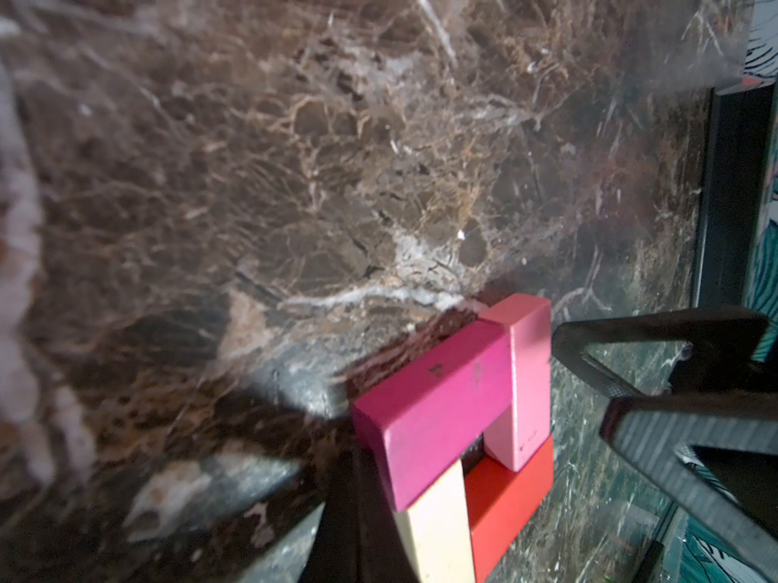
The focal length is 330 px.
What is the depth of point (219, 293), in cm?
7.1
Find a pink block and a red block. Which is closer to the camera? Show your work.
Pink block: pixel (426, 411), depth: about 9.4 cm
Red block: pixel (504, 494), depth: about 12.8 cm
Comparison: 9.4 < 12.8
Answer: pink block
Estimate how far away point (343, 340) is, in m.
0.092
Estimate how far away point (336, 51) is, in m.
0.079
